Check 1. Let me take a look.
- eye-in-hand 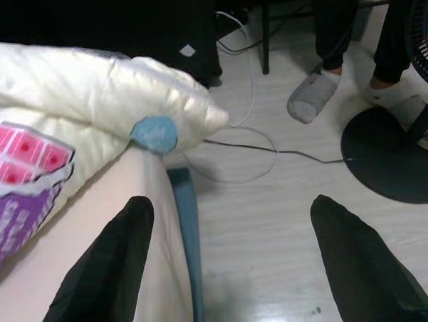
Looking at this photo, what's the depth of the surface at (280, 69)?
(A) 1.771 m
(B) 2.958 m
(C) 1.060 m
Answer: (C)
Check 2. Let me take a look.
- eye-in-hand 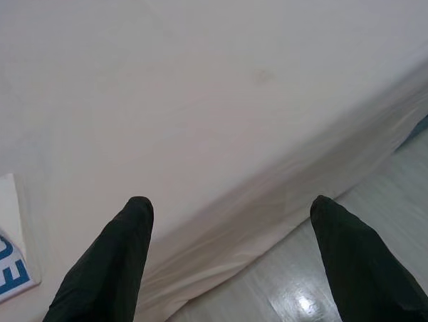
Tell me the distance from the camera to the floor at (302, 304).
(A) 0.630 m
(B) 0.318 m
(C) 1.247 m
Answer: (A)
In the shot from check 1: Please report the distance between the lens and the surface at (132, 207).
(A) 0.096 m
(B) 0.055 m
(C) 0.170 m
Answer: (A)
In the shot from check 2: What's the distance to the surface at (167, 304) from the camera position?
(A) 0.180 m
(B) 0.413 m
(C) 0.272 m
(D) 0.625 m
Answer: (B)
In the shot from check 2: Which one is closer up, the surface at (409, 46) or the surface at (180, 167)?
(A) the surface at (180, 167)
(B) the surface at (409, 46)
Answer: (A)
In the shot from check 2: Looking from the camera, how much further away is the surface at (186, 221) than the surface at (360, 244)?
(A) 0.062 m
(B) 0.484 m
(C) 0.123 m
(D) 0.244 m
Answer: (D)
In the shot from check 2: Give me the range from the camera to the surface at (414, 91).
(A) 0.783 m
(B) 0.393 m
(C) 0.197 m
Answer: (B)
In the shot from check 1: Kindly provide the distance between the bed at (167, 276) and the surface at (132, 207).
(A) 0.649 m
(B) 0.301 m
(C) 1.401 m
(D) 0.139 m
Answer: (B)
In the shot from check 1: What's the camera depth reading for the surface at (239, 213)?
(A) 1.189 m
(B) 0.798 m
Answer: (B)
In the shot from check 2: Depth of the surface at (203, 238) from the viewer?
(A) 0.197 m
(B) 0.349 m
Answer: (B)
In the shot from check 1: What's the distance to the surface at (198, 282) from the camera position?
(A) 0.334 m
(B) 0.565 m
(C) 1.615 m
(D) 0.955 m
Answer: (B)
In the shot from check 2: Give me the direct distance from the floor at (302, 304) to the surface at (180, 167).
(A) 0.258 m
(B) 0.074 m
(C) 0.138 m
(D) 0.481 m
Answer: (D)
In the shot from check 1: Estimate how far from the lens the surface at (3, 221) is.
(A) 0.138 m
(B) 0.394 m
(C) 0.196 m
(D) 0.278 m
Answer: (D)
